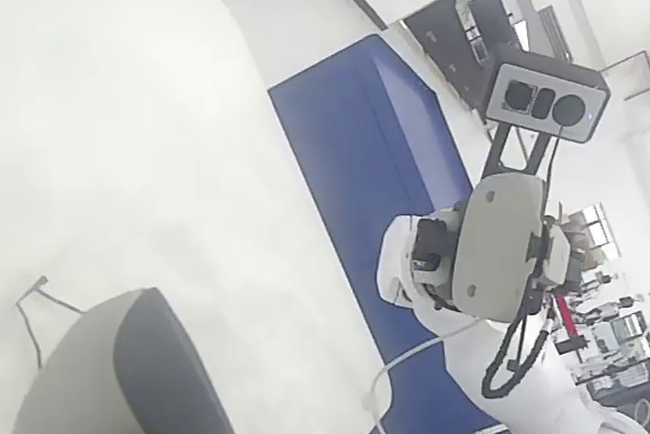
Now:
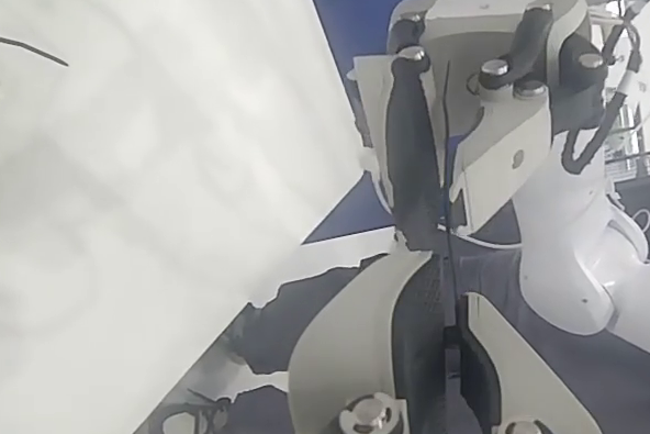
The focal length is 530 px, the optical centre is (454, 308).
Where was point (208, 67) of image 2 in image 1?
[269, 332]
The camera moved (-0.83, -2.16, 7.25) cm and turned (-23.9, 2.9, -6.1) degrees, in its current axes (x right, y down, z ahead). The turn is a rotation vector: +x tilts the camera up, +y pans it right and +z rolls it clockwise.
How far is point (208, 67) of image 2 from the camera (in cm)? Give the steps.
Match in image 1: (269, 332)
Lens distortion: too large to triangulate
Estimated depth ≈ 40.1 cm
